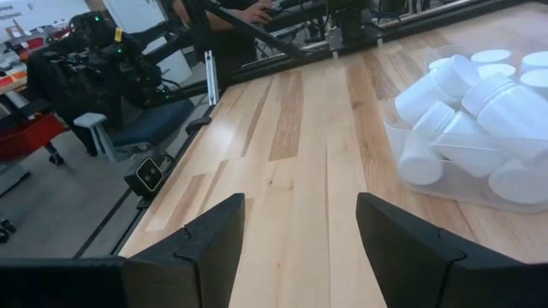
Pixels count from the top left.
Side of the white cap near x=474, y=97 with respect to the end effector: left or right? Tell me briefly. I'm going with right.
alignment move for the bottle near x=443, y=85? Round it. Tell me briefly. The offset is 15 centimeters right and 3 centimeters up.
In the gripper's frame, what's the up/down move from the current aim to the white cap near x=474, y=97? Round it. Tell me briefly. Target offset 2 centimeters up.
tcp to the white cap near x=474, y=97 along the approach axis, how far
Round it. Tell me briefly. Something like 14 centimeters.
